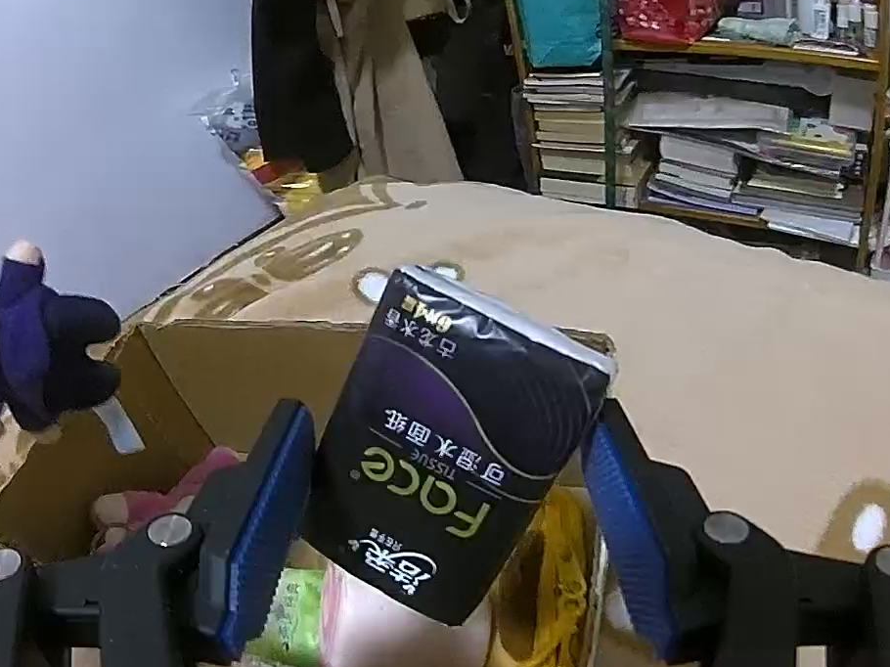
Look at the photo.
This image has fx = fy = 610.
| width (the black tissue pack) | 43 mm |
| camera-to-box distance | 291 mm |
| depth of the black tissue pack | 106 mm |
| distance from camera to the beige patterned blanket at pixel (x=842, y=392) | 298 mm |
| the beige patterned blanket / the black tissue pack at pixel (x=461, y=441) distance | 305 mm |
